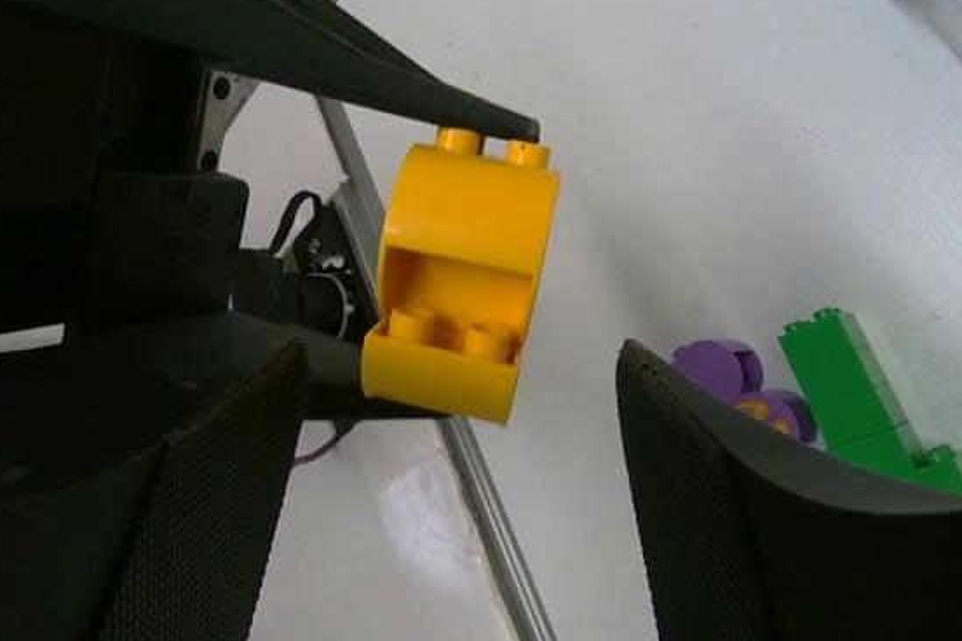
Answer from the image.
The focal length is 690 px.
> Along the gripper's pointing direction, how far is the fingertip plane from the green lego at pixel (858, 389)? In inches, please. Round it. Just the number.
3
> Tell me which way, left or right, the TCP should go for the green lego at pixel (858, 389).
right
